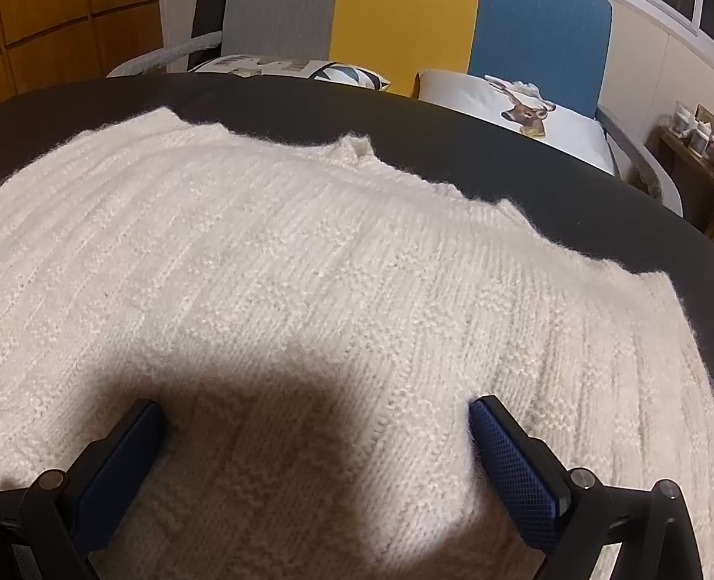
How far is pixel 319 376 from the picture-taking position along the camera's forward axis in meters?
0.103

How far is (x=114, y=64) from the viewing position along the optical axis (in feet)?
3.301

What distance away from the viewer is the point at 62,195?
15.1 centimetres

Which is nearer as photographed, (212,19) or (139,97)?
(139,97)

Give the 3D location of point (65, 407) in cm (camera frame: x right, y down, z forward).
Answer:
(-9.3, 3.8, 8.5)

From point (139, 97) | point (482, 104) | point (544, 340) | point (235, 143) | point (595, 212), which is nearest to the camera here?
point (544, 340)

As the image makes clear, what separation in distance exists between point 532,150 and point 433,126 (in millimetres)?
118

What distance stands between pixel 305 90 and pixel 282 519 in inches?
17.18

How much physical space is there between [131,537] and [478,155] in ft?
1.183

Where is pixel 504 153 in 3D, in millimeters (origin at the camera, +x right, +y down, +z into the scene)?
(151, -136, 327)

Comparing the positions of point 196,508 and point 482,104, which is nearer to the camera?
point 196,508

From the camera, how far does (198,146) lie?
18.9 centimetres

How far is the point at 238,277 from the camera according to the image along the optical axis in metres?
0.122

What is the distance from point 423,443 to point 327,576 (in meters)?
0.047

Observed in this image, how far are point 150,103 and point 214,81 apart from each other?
0.097m

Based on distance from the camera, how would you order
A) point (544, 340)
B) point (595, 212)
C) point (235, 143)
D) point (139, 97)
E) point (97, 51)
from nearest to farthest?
point (544, 340), point (235, 143), point (595, 212), point (139, 97), point (97, 51)

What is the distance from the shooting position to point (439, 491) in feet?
0.292

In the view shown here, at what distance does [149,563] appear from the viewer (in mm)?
70

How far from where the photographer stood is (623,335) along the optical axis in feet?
0.416

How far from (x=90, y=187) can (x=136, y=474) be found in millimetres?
161

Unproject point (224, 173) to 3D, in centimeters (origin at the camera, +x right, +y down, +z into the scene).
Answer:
(-6.4, -5.8, 16.5)

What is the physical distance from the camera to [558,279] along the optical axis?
14.5 cm

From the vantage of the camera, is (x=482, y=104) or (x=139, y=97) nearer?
(x=139, y=97)
